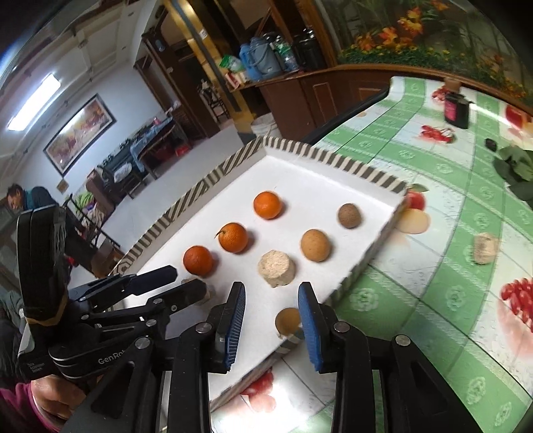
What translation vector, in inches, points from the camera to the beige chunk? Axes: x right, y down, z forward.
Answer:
(0.3, 1.0, 6.7)
